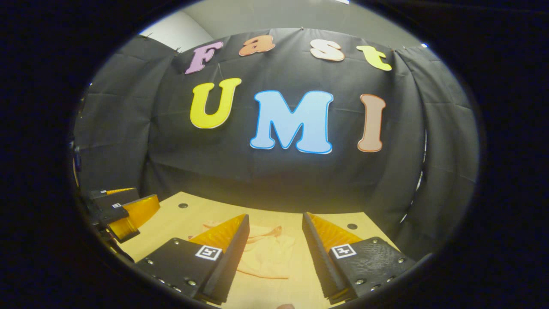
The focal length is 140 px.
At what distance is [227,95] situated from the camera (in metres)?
0.58

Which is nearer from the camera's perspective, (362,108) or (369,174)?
(362,108)

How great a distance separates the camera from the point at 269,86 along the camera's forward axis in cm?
55.8

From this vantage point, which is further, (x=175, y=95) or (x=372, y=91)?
(x=175, y=95)

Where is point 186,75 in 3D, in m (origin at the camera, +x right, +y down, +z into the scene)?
(-0.586, -0.619, 0.597)

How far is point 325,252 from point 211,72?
3.042 ft

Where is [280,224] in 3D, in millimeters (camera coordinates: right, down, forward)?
(25, 324, 532)

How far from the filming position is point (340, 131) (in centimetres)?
52.1

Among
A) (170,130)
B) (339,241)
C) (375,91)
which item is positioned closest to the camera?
(339,241)

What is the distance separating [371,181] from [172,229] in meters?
0.93

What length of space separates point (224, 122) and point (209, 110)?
125 mm

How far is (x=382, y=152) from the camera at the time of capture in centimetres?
51.0

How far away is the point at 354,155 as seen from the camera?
534 mm

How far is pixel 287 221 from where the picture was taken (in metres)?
0.56

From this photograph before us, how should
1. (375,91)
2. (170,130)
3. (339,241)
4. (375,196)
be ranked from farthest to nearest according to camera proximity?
(170,130) > (375,196) > (375,91) > (339,241)

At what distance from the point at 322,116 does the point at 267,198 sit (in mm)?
484

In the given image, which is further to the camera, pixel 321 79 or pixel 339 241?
pixel 321 79

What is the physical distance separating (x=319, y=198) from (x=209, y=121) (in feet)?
2.23

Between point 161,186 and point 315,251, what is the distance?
101.6 cm

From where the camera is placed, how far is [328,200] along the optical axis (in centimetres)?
59.9

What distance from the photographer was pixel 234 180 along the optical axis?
62.6cm

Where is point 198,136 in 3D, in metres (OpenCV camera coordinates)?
(-0.390, -0.126, 0.617)

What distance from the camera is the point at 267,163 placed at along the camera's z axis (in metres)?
0.59
